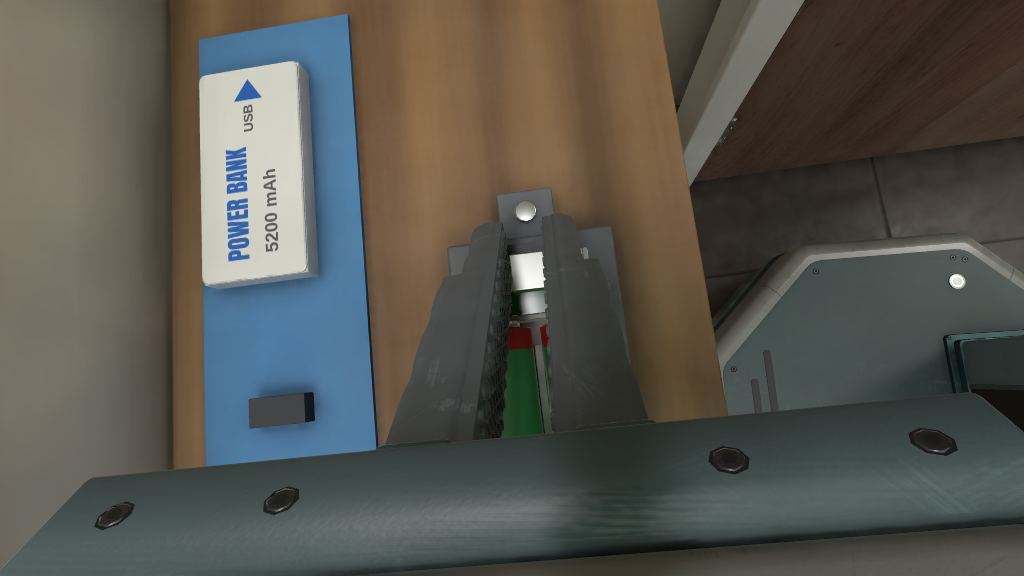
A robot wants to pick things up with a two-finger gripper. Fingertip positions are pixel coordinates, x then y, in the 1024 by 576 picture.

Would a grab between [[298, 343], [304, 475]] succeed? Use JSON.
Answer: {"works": true}

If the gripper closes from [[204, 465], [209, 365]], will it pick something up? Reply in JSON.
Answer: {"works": false, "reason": "misses"}

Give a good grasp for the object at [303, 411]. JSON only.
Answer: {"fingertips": [[286, 367], [286, 452]]}

